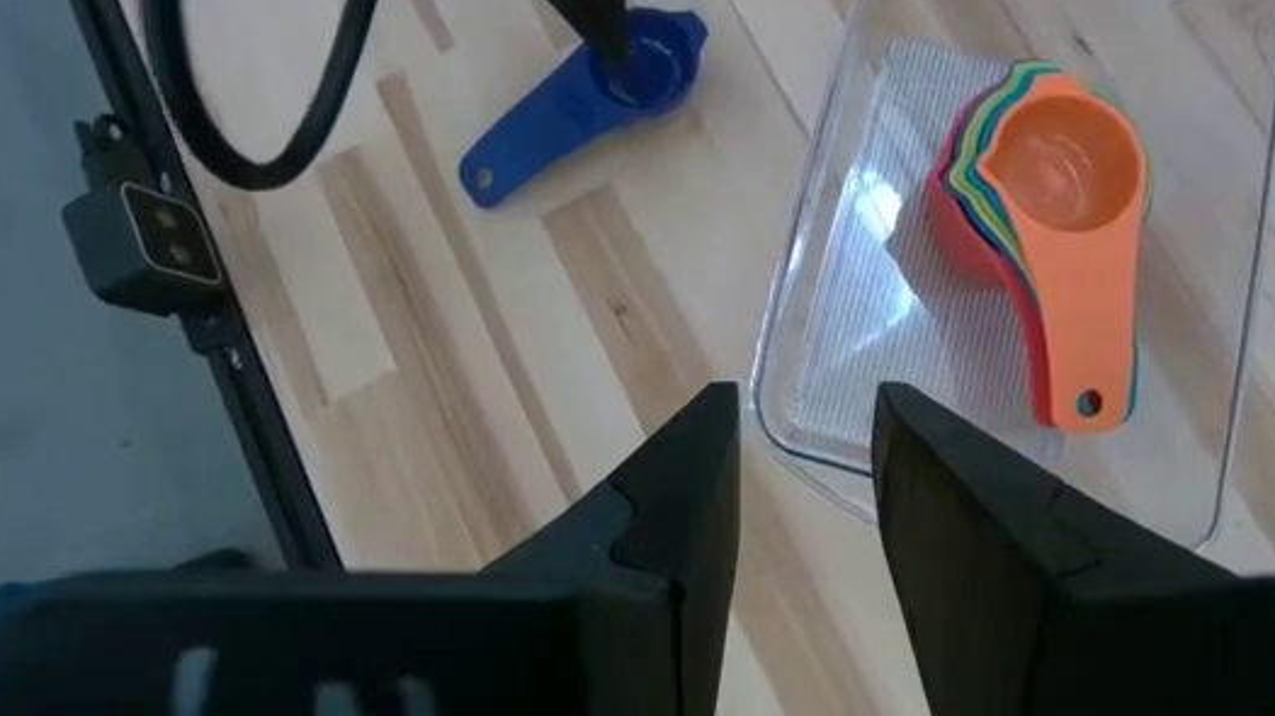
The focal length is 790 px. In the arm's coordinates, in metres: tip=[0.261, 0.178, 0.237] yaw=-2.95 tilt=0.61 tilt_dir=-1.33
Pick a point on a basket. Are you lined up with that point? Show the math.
Basket: at (1237, 134)
Spot straight below the gripper: (778, 466)
Gap right in the picture ≈ 0.227 m
Gap up in the picture ≈ 0.161 m
Picture right, in the arm's axes = (cos(yaw), sin(yaw)) = (cos(-2.95), sin(-2.95)) = (-0.982, -0.190)
Picture up, in the arm's axes = (-sin(yaw), cos(yaw)) = (0.190, -0.982)
Move = gap right * picture right + gap up * picture up = 0.227 * (-0.982, -0.190) + 0.161 * (0.190, -0.982) = (-0.192, -0.201) m
Goal = tip + move = (0.261, 0.178) + (-0.192, -0.201) = (0.069, -0.023) m
Length of the move = sqrt((-0.192)^2 + (-0.201)^2) = 0.278 m
Lined up (within 0.02 m)? 0.278 >= 0.02, so no
